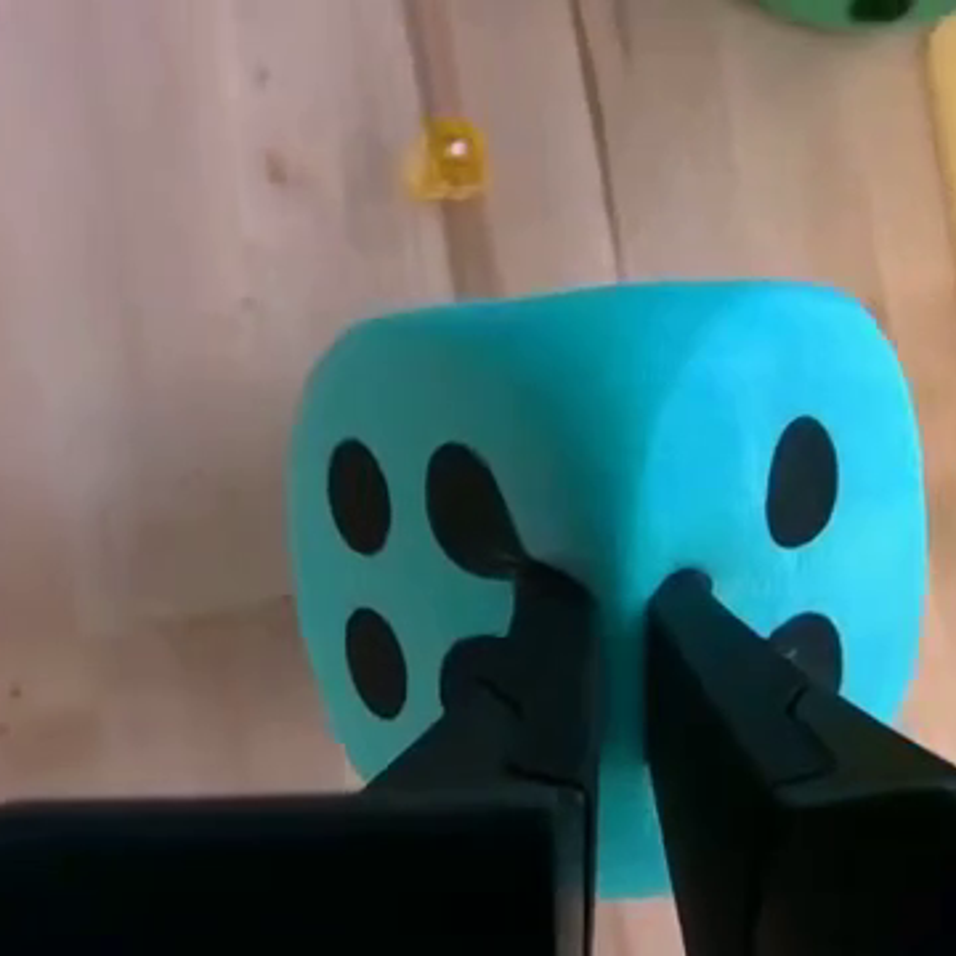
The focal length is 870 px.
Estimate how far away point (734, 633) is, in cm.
8.6
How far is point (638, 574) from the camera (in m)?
0.101
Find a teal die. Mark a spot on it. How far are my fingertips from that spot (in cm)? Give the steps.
Where the fingertips would meet: pixel (638, 625), depth ≈ 10.9 cm
Teal die: pixel (625, 434), depth ≈ 10.1 cm
Forward = object depth − fingertip depth = 10.1 − 10.9 = -0.8 cm
Right of the fingertips ≈ -0.2 cm
Down from the fingertips ≈ -2.4 cm
Straight-line distance = √(forward² + right² + down²) = √((-0.8)² + (-0.2)² + (-2.4)²) = 2.5 cm
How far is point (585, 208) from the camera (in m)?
0.216
